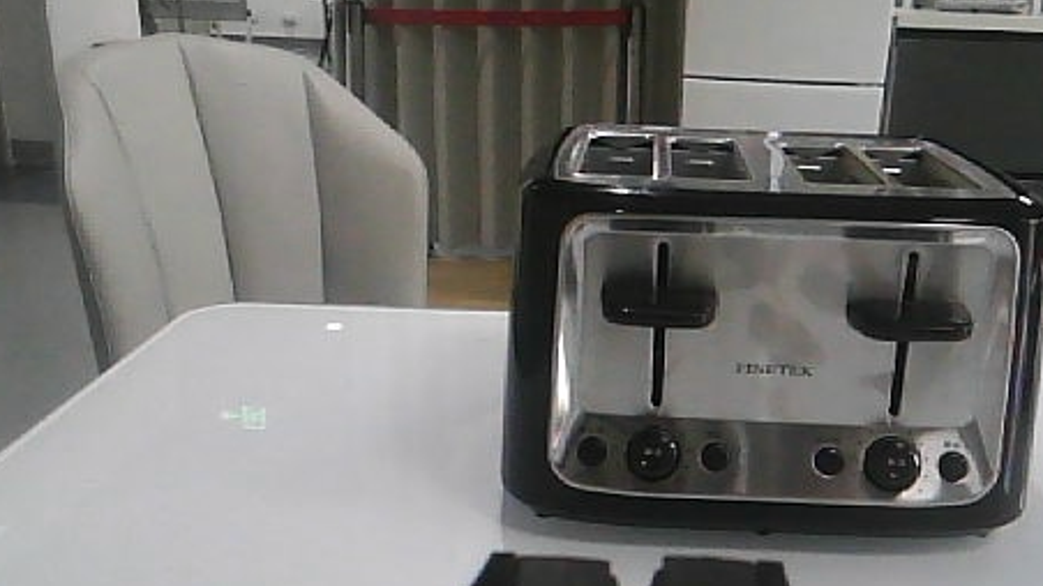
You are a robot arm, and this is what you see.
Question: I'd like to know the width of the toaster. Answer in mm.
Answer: Something like 252 mm.

